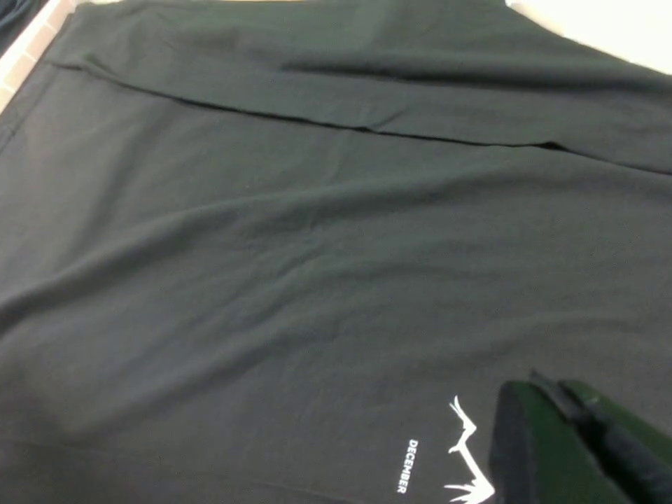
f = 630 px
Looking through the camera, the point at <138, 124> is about 51.5 centimeters away.
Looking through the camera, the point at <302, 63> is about 49.9 centimeters away.
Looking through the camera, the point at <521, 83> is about 45.2 centimeters away.
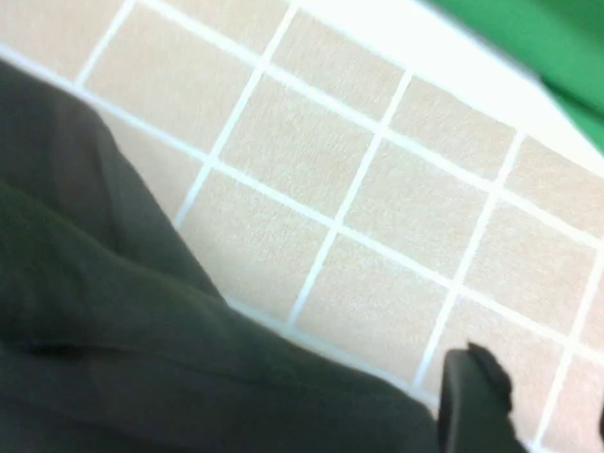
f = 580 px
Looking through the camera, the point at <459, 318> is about 20.8 centimeters away.
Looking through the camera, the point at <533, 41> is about 21.9 centimeters away.
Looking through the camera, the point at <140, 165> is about 20.3 centimeters away.
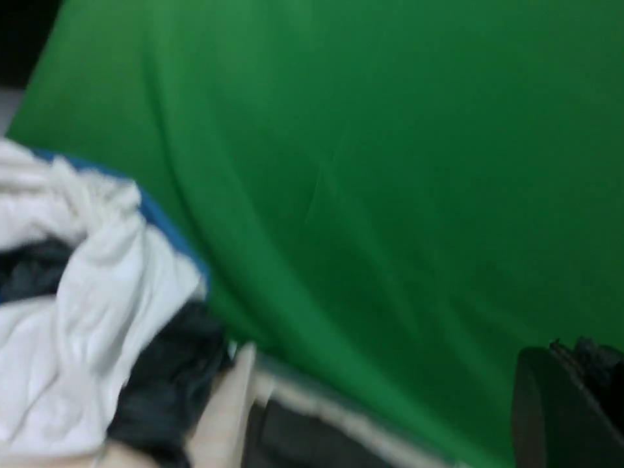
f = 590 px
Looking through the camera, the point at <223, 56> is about 63.5 centimeters away.
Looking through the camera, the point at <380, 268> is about 67.8 centimeters away.
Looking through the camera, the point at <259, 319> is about 67.5 centimeters away.
